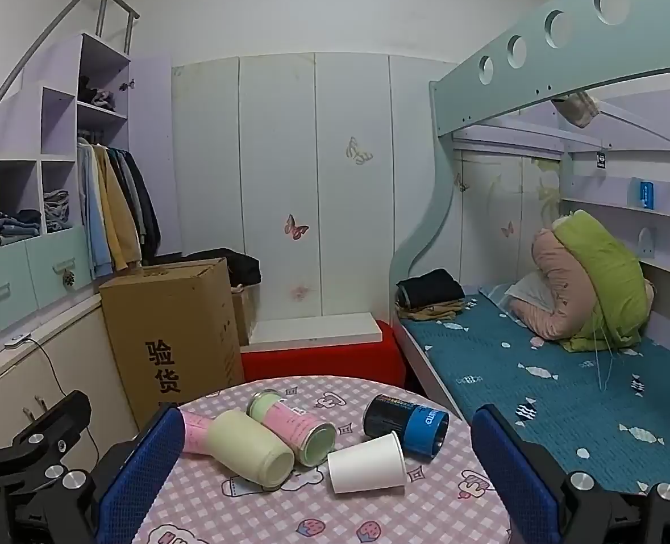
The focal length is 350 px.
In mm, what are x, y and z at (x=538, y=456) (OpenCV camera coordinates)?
(56, 48, 73)

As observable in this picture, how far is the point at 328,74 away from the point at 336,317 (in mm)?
1317

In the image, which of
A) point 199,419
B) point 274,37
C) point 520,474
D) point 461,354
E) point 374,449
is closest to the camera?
point 520,474

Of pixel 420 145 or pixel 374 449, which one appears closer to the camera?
pixel 374 449

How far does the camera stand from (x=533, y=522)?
60 millimetres

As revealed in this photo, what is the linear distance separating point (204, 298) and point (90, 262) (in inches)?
22.29

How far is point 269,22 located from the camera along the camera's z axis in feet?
5.076

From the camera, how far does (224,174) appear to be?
171.3cm

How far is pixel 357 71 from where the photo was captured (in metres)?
1.657

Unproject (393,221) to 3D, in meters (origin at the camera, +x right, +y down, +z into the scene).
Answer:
(0.312, -0.271, 1.854)

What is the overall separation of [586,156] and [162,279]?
7.491 feet

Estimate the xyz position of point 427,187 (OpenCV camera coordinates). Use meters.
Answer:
(0.496, -0.465, 1.824)

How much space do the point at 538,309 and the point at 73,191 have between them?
2.087m

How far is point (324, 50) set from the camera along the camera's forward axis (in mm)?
1617

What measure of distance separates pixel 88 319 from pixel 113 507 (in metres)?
1.273

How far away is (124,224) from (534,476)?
5.141 feet

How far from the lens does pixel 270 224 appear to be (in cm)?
179.6

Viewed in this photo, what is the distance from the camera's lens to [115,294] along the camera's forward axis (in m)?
1.079

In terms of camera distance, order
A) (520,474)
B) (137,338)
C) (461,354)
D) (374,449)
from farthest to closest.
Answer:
(461,354)
(137,338)
(374,449)
(520,474)

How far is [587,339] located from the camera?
3.905 ft

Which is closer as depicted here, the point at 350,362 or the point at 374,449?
the point at 374,449

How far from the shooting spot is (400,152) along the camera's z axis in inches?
69.85

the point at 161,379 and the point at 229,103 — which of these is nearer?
the point at 161,379
